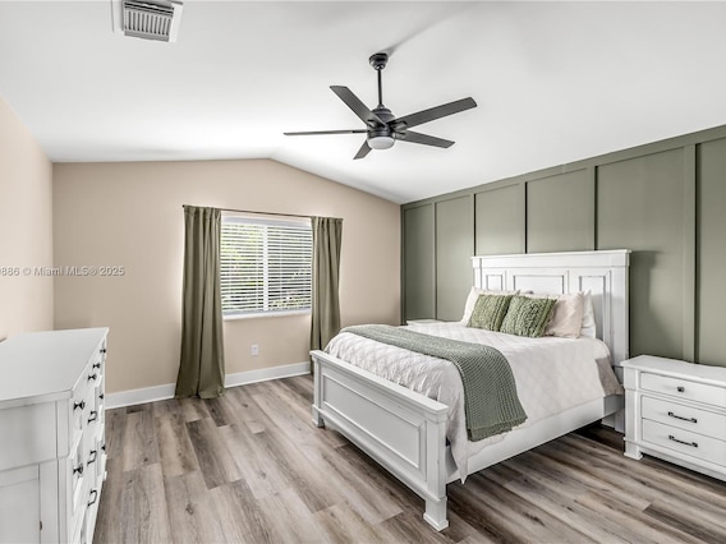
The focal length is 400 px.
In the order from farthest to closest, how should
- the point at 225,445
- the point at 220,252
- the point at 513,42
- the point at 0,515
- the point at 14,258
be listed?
the point at 220,252 → the point at 225,445 → the point at 14,258 → the point at 513,42 → the point at 0,515

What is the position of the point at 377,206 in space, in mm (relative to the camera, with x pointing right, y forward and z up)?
(215, 5739, 954)

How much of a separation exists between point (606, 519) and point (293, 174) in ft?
14.7

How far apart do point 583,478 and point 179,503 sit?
253 centimetres

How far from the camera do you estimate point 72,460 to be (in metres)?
1.51

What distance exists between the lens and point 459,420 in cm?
220

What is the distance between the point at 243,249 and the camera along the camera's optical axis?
4.79m

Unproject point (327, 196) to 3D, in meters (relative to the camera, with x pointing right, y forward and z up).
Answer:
(-0.47, 5.28, 1.01)

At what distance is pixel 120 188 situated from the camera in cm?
405

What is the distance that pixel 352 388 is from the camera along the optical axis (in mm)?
2933

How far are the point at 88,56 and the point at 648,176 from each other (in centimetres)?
392

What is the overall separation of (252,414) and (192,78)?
287cm

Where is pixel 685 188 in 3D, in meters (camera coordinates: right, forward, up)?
(2.44, 2.96, 0.63)

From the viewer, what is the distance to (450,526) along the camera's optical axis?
211 centimetres

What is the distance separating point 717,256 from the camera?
9.25 feet

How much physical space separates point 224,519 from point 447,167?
3669 mm

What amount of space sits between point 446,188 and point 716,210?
2.68 metres

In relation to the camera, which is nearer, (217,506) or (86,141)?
(217,506)

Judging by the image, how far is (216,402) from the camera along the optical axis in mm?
4131

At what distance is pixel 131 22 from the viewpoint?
5.88 feet

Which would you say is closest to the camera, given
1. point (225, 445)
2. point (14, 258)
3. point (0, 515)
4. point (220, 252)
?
point (0, 515)

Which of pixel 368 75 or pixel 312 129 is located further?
pixel 312 129

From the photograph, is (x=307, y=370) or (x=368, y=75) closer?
(x=368, y=75)
